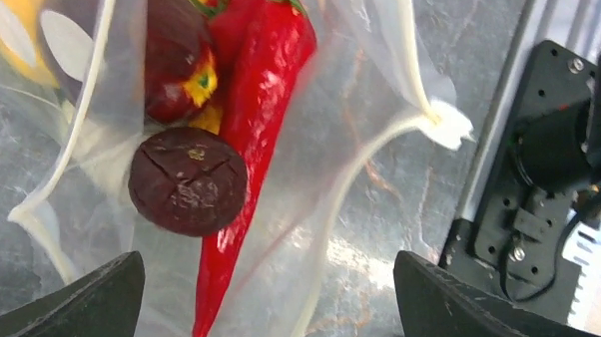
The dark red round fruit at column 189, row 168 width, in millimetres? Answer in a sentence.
The real-world width of the dark red round fruit at column 189, row 168 is close to 48 millimetres.
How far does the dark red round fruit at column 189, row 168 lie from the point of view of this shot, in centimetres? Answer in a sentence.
The z-distance from the camera to the dark red round fruit at column 189, row 168 is 16.9 centimetres.
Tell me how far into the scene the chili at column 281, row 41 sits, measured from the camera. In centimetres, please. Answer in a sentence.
Relative to the camera, the chili at column 281, row 41 sits at a depth of 19.2 centimetres.
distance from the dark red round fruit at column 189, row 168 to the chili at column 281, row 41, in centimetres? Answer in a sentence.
From the dark red round fruit at column 189, row 168 to the chili at column 281, row 41 it is 7.3 centimetres.
